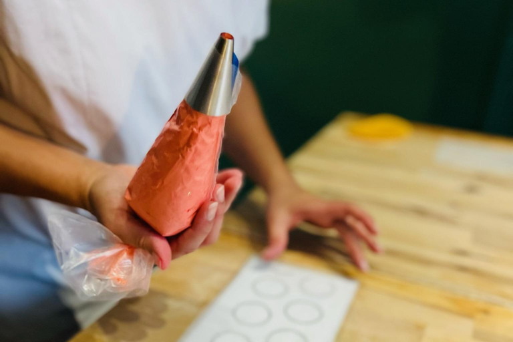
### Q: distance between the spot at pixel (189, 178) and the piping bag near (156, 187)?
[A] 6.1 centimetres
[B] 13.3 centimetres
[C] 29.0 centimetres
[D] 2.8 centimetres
[D] 2.8 centimetres

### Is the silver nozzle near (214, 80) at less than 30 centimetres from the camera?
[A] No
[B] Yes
[A] No

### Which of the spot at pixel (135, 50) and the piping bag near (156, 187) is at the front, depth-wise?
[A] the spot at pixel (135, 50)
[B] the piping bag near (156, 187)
[B] the piping bag near (156, 187)

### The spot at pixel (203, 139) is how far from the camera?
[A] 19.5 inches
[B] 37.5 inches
[A] 19.5 inches

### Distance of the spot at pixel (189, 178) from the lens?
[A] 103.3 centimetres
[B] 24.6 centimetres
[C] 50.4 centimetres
[C] 50.4 centimetres

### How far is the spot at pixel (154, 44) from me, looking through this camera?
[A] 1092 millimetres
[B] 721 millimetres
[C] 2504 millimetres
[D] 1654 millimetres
[B] 721 millimetres

